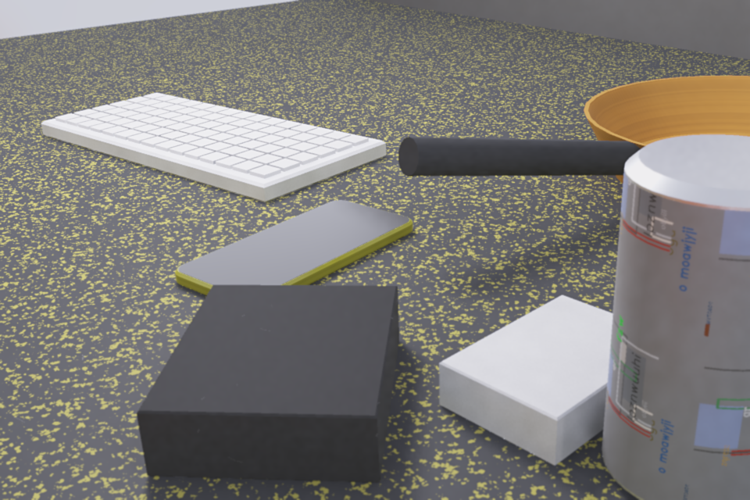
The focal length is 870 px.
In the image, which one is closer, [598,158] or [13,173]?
[598,158]

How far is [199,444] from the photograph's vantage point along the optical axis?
0.329 metres

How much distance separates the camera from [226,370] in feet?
1.147

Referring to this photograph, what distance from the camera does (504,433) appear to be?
349mm

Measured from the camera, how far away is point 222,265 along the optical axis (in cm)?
49.8

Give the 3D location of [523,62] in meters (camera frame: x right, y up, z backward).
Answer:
(0.173, 0.219, -1.017)

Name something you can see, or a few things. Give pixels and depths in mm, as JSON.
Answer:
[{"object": "box", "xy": [536, 379], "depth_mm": 350}, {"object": "keyboard", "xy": [216, 144], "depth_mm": 691}]

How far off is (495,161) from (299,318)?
17.4 centimetres

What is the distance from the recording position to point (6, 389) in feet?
1.312

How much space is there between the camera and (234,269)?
492 mm

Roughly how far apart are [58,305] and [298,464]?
21.3 centimetres

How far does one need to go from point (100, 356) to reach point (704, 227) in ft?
0.952

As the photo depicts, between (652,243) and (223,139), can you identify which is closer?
(652,243)

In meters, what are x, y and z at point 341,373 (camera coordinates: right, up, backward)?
(-0.013, -0.049, -0.345)

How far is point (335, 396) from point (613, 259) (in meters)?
0.238

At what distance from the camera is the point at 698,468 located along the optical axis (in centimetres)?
29.1

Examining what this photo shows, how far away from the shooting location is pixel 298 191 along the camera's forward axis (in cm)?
63.4

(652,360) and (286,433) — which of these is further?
(286,433)
